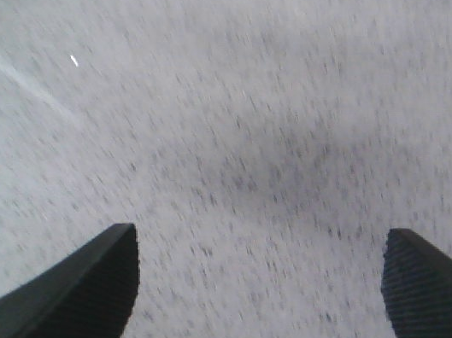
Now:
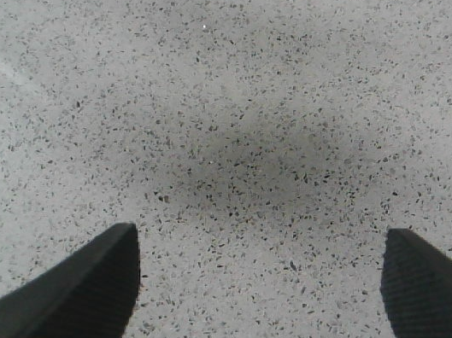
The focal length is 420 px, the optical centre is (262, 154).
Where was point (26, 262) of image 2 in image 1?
hidden
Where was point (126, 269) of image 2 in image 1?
on the gripper
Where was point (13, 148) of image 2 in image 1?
[78, 208]
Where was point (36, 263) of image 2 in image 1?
hidden
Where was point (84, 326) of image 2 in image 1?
on the gripper
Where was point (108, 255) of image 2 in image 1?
on the gripper
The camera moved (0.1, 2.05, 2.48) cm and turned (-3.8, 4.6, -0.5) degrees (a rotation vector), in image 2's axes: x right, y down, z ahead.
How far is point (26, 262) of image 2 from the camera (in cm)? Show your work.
Match in image 1: hidden, so can't triangulate
Depth ≈ 23.9 cm
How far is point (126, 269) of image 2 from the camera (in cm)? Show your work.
Match in image 1: it moves with the camera, so can't triangulate
Depth ≈ 10.6 cm
